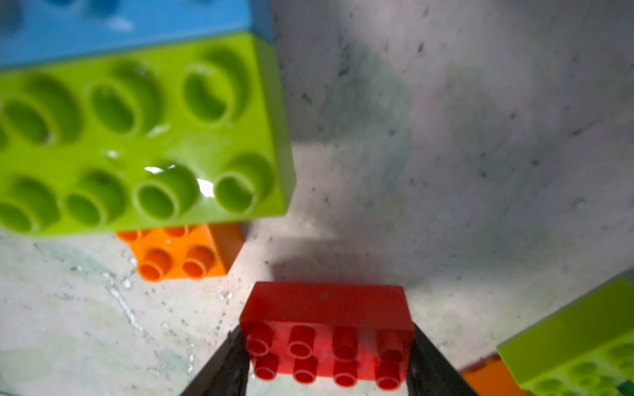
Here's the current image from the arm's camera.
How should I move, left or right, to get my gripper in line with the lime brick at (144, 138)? left
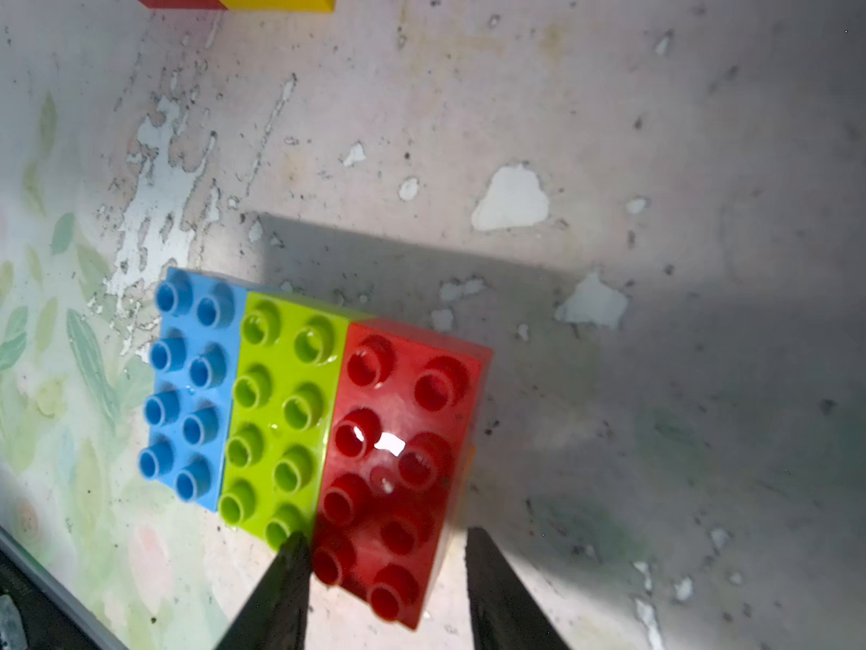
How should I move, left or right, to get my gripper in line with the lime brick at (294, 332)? left
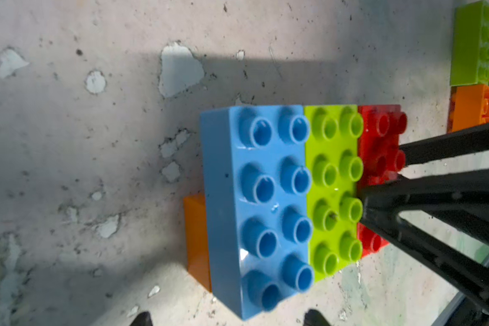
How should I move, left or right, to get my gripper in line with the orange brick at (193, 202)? left
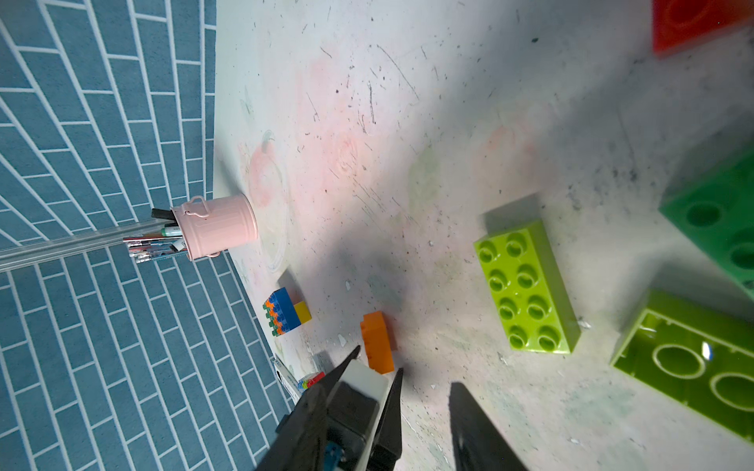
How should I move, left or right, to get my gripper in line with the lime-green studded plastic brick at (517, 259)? right
